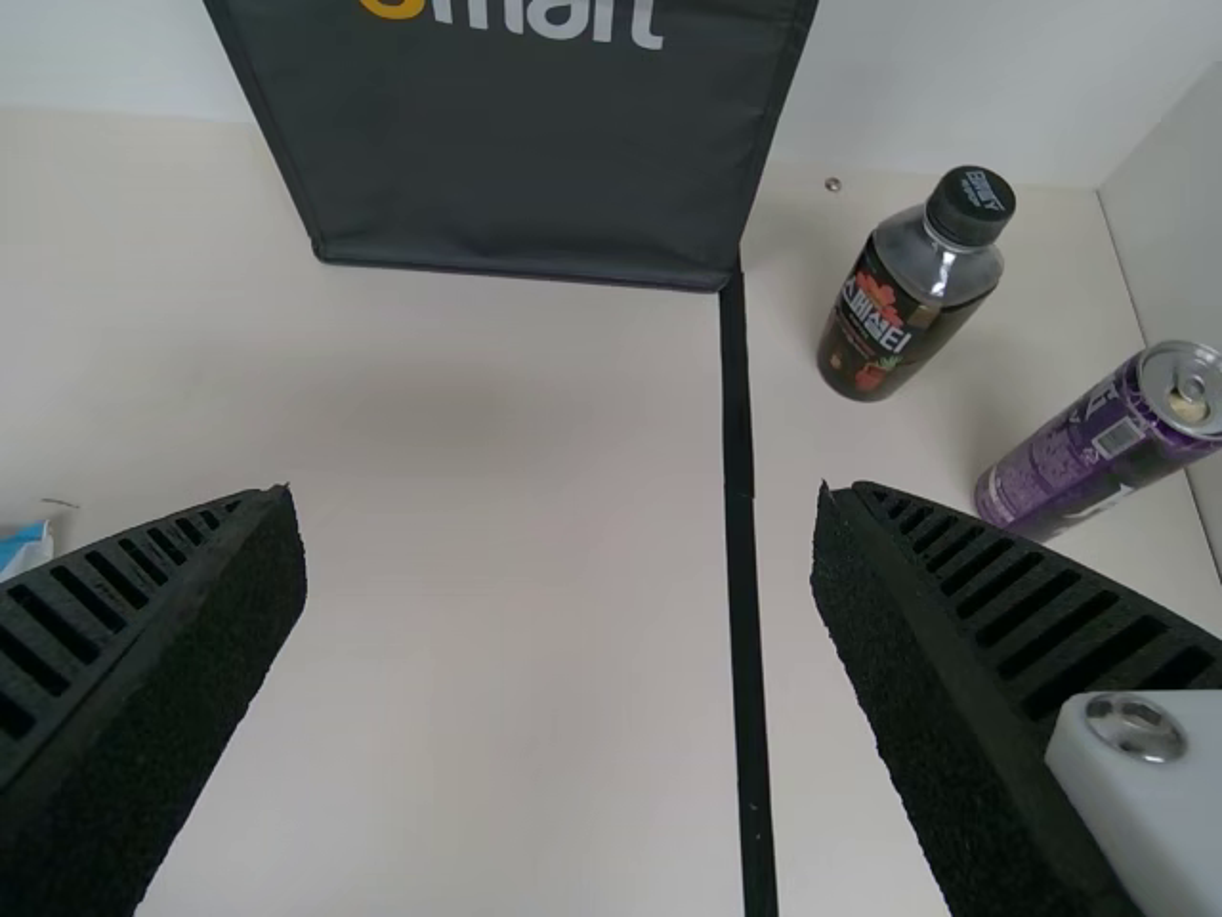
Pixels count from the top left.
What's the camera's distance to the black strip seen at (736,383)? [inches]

Roughly 20.1 inches.

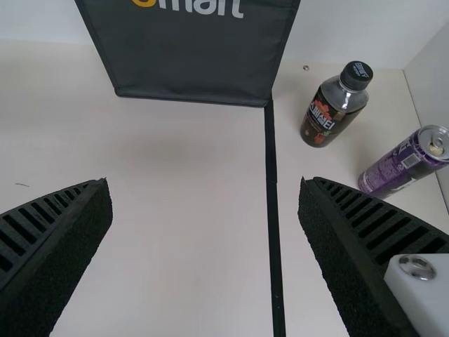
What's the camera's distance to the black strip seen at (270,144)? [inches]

Roughly 20.0 inches.

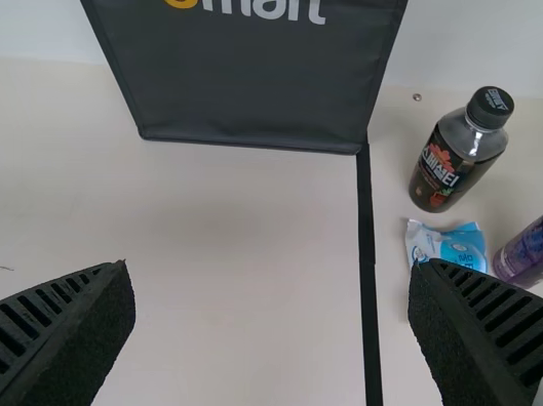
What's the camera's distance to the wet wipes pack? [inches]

Roughly 17.3 inches.

